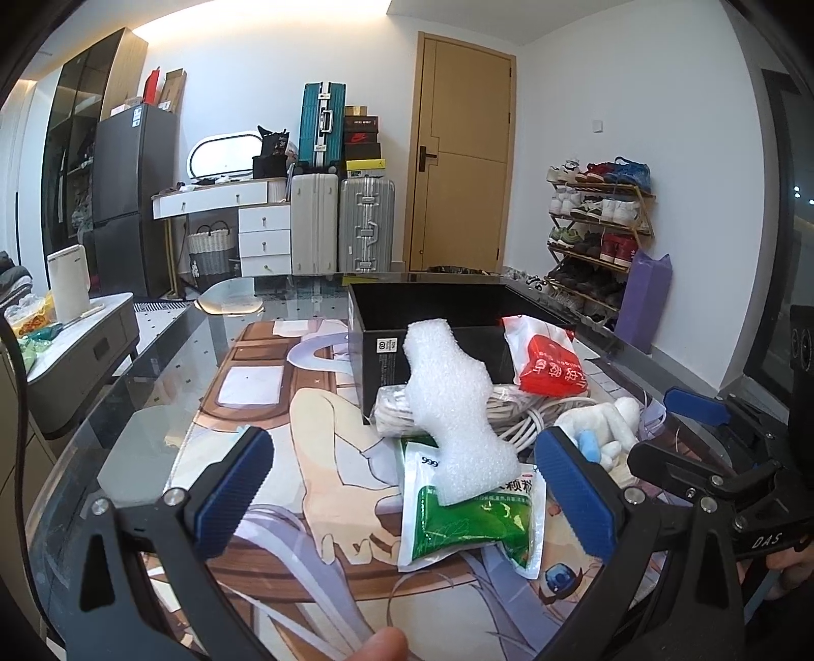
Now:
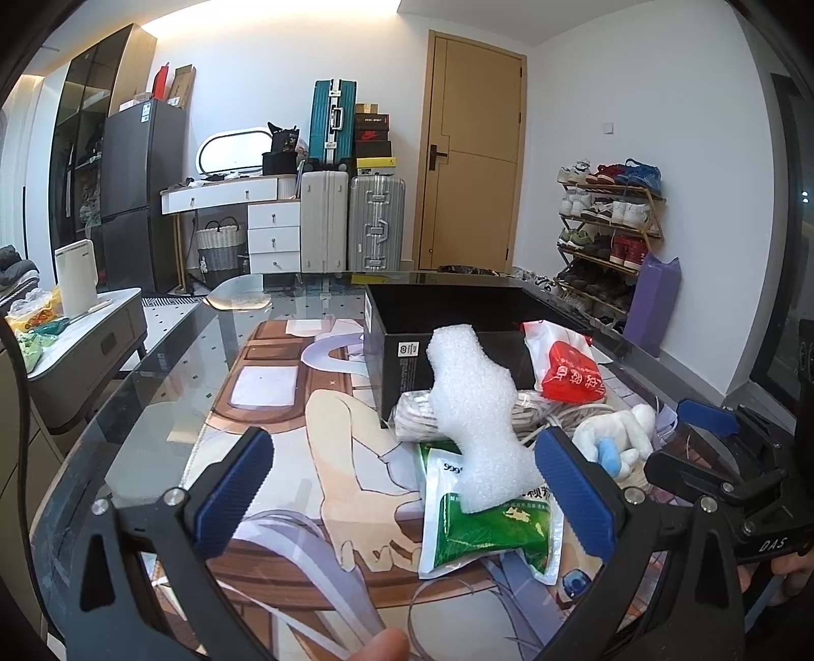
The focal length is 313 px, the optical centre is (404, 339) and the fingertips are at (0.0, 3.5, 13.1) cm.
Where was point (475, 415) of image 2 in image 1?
[449, 407]
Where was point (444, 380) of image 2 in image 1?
[418, 373]
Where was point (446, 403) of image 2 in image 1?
[420, 396]
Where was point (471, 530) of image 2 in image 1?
[449, 523]
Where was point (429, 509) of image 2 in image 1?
[407, 502]
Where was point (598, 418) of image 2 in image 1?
[579, 410]
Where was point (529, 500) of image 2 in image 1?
[509, 493]
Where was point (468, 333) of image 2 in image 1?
[442, 327]
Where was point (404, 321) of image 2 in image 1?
[384, 318]
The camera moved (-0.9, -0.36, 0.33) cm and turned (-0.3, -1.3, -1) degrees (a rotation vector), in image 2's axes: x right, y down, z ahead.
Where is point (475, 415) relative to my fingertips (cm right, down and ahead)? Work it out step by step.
Same point in image 1: (449, 407)
Lens distortion: too large to triangulate
Estimated depth ≈ 13.5 cm
Right of the camera ≈ 3.2 cm
Down from the camera ≈ 3.4 cm
From the fingertips = (right, down, depth) − fingertips = (3.2, 3.4, 13.5) − (0.0, 3.5, 13.1) = (3.2, -0.1, 0.4) cm
Is that point where the fingertips would close? maybe
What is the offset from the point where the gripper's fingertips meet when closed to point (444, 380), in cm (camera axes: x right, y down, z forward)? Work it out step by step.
Same point in image 1: (418, 373)
Lens distortion: small
Without the rotation = (418, 373) rotated by (0.3, 1.3, 1) degrees = (425, 372)
Shift in x = 425 − 444 = -19 px
Pixels from centre = 425 − 404 = 21 px
Depth = (focal length × move right − pixels from centre × move ahead) / shift = (313 × (-0.9) − 21 × 0.33) / (-19) = (-281.7 − 6.93) / (-19) = -288.63 / (-19) = 15.2 cm
Right of the camera = (x − centre x) × depth / focal length = (444 − 404) × 15.2 / 313 = 1.9 cm
Down from the camera = (y − centre y) × depth / focal length = (380 − 339) × 15.2 / 313 = 2.0 cm
From the fingertips = (right, down, depth) − fingertips = (1.9, 2.0, 15.2) − (0.0, 3.5, 13.1) = (1.9, -1.5, 2.1) cm
Is that point where the fingertips would close? no
